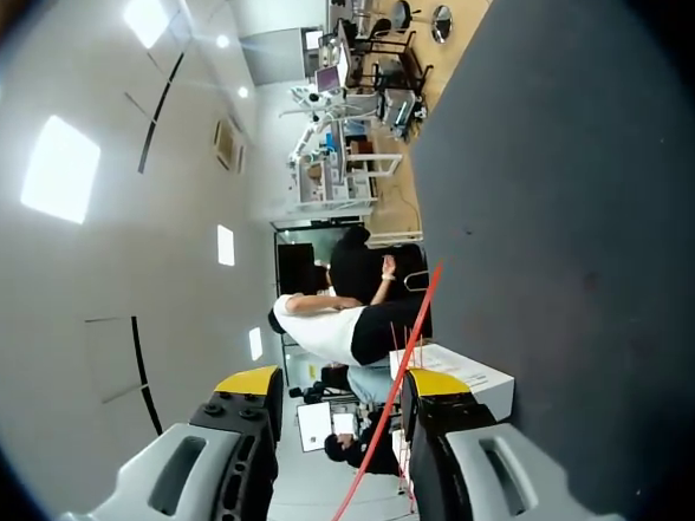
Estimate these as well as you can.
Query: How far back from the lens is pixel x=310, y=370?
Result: Approximately 5.55 metres.
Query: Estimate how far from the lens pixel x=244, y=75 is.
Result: Approximately 3.77 metres.
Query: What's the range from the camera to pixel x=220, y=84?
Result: Approximately 2.84 metres.
